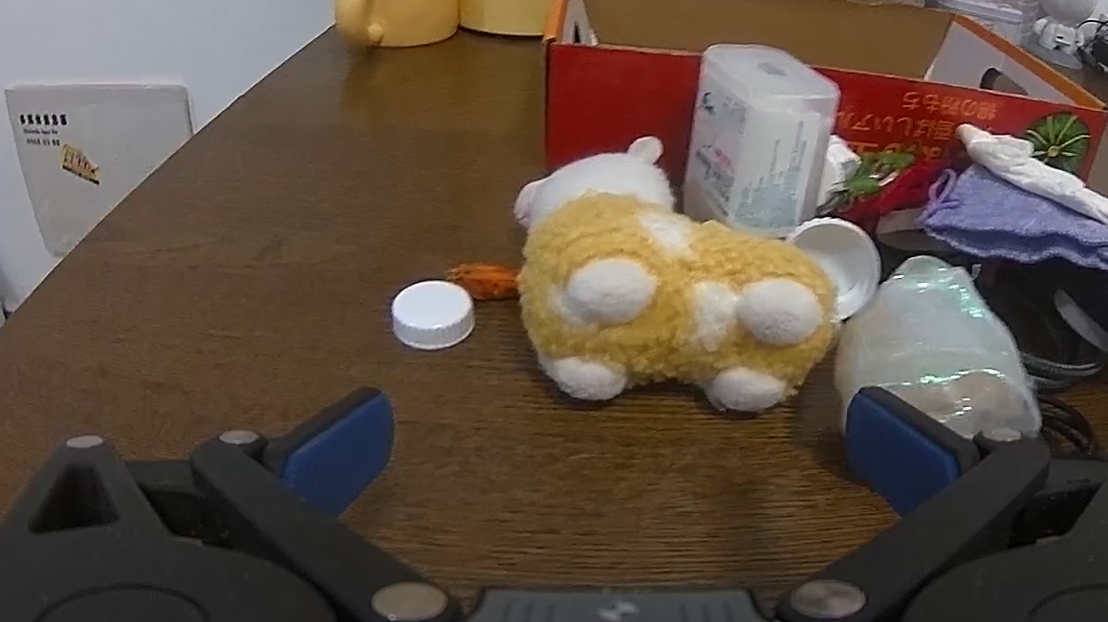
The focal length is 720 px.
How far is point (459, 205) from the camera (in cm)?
33.4
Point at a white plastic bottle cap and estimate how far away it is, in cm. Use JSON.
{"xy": [433, 312], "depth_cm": 24.7}
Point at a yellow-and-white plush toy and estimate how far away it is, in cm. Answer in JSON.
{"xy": [673, 295], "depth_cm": 20.8}
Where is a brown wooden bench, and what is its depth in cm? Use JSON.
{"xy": [243, 248], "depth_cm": 28.5}
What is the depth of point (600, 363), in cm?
21.1
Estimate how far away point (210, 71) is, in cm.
86.6
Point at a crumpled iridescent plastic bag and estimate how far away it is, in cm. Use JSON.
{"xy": [930, 335], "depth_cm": 18.6}
